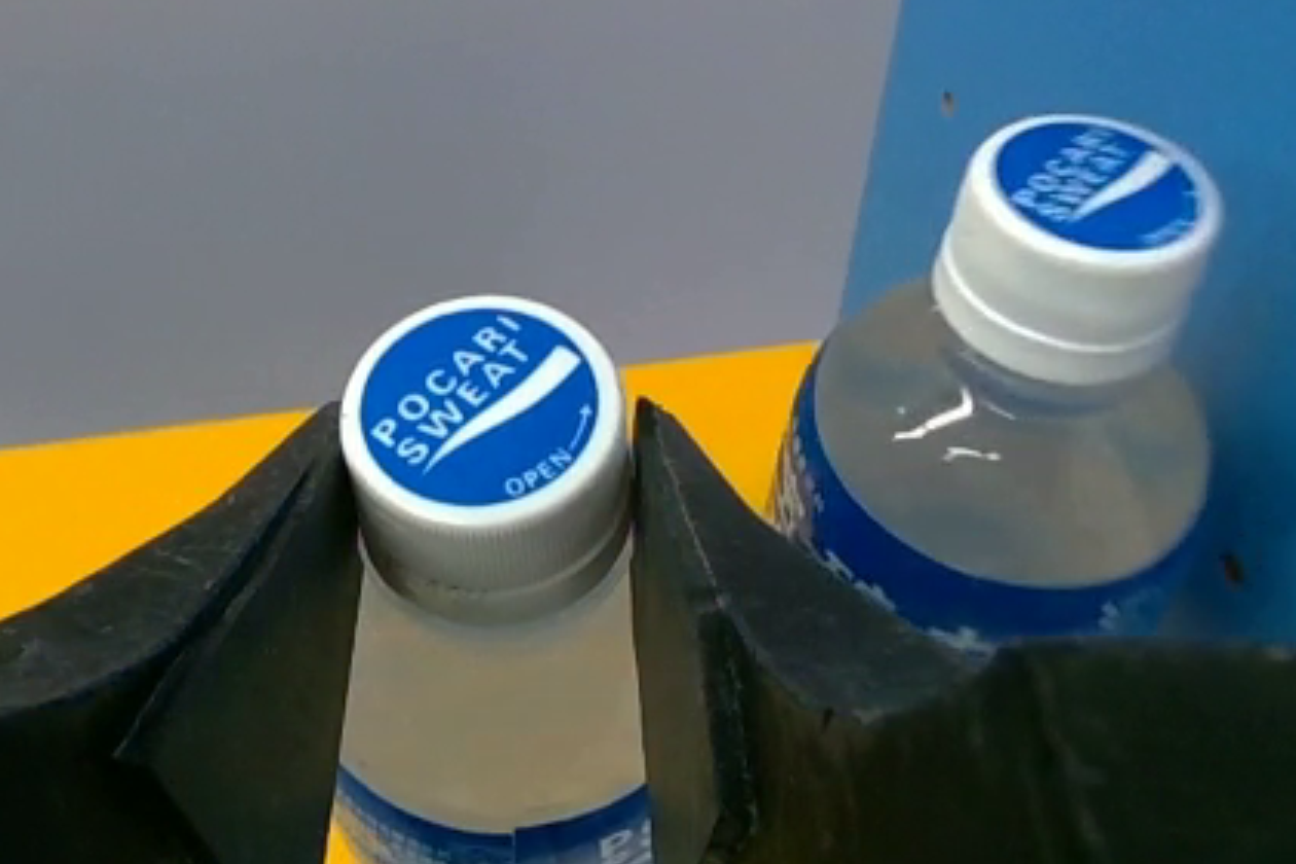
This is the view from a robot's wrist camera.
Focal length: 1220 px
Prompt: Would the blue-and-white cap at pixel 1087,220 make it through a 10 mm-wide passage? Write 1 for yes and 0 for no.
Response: 0

